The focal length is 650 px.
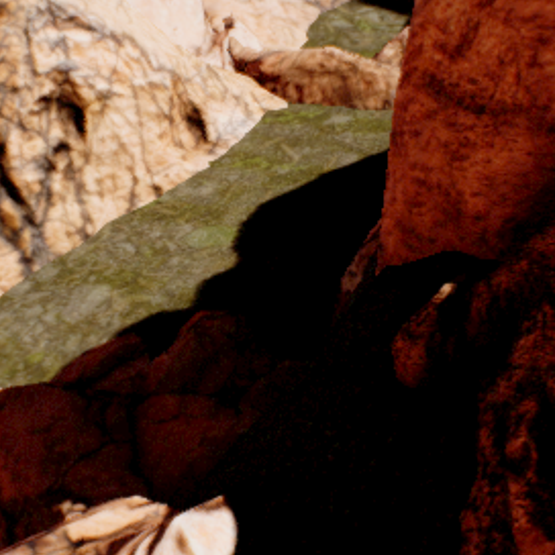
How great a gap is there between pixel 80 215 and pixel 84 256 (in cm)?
125

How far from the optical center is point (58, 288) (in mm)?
16293

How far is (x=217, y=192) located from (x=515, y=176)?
13685 millimetres

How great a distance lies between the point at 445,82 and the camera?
6.09m

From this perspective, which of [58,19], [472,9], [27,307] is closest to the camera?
[472,9]

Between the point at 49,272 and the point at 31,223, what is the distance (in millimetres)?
1389

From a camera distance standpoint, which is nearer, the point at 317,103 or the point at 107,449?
the point at 107,449

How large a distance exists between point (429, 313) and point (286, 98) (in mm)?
18546

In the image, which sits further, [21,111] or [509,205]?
[21,111]

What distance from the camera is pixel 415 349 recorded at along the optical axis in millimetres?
5767

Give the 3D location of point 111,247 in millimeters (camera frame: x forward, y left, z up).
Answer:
(17362, 4475, 865)

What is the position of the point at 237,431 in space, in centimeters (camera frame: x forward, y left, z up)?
(1002, 61, -224)

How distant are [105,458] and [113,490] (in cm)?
112

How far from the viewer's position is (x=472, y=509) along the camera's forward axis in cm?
498

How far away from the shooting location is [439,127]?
632 cm

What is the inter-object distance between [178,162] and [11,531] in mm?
11823

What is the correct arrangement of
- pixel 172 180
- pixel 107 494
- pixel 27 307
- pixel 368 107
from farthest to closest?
pixel 368 107, pixel 172 180, pixel 27 307, pixel 107 494

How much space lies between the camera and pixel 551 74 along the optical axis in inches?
199

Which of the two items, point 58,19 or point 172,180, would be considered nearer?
point 58,19

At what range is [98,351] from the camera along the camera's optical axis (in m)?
13.8

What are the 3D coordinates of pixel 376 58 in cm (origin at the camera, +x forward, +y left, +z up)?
(2440, -377, 849)

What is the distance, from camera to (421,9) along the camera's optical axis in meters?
6.12

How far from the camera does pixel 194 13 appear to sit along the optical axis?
80.3 ft
